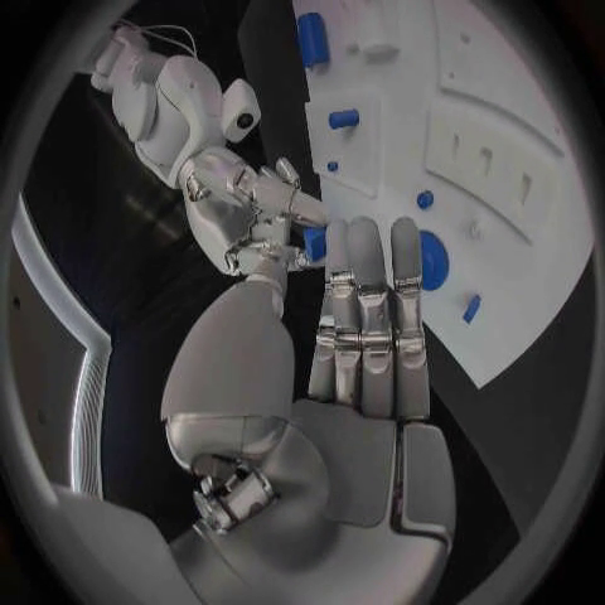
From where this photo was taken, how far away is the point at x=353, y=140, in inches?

Approximately 7.0 in.

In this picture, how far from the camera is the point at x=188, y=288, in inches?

46.6 in.

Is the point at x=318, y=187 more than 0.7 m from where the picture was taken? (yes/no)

No

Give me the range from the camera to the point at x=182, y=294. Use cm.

It's roughly 117.0 cm from the lens.

